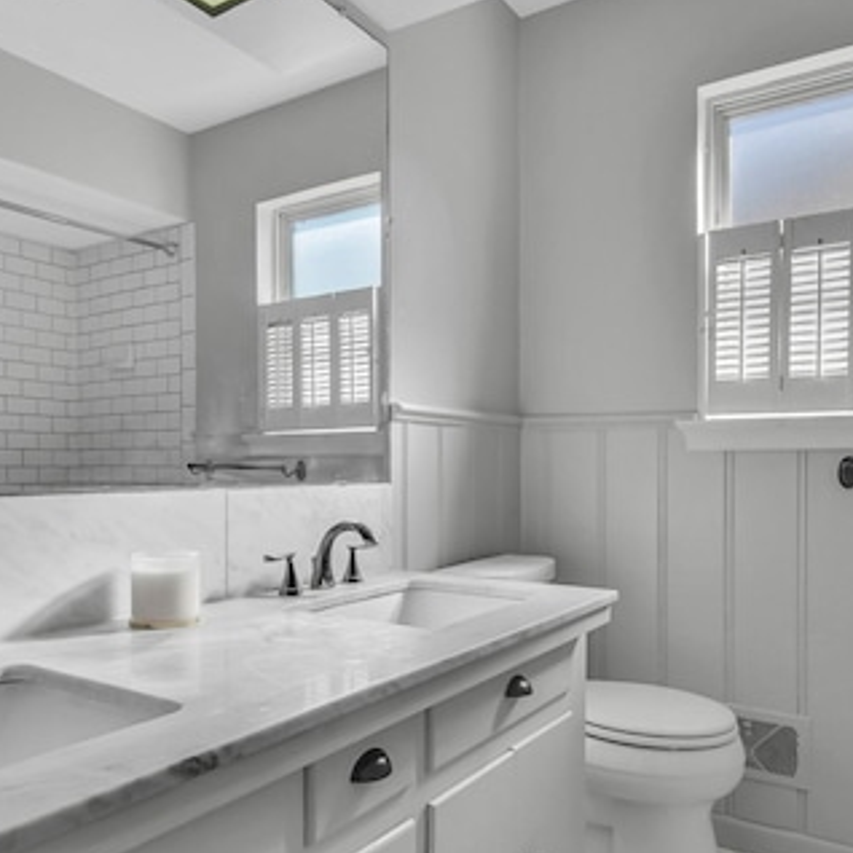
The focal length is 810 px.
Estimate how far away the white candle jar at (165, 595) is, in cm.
133.1
